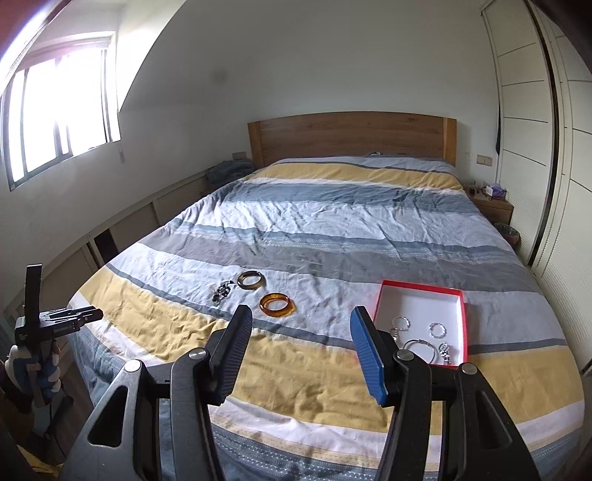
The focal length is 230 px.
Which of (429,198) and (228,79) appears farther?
(228,79)

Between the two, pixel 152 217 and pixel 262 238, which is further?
pixel 152 217

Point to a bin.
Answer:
[509,232]

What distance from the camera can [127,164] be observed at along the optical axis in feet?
4.02

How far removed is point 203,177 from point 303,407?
87.26 inches

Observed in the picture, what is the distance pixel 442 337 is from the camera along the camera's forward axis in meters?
0.39

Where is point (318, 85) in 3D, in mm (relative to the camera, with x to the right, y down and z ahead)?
(143, -1432, 1574)

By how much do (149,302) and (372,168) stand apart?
1.50m

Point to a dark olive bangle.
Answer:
(251, 280)

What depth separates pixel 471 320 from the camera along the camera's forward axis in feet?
1.31

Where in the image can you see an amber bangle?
(277, 304)

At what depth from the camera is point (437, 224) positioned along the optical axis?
840 mm

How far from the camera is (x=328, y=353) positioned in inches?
16.38

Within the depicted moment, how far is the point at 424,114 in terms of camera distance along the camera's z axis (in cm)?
141.5

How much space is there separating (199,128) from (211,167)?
1.457 feet

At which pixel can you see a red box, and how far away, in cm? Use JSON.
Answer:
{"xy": [422, 289], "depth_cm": 48.3}

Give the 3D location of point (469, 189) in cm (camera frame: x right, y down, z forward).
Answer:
(138.7, -51.8, 145.2)

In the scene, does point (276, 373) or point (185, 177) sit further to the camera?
point (185, 177)

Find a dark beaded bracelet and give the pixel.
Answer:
[222, 290]

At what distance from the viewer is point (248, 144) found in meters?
2.05

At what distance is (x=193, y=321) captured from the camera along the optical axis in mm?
509

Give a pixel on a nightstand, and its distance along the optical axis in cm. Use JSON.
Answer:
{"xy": [494, 207], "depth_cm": 127.4}

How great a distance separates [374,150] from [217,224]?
140.1 centimetres
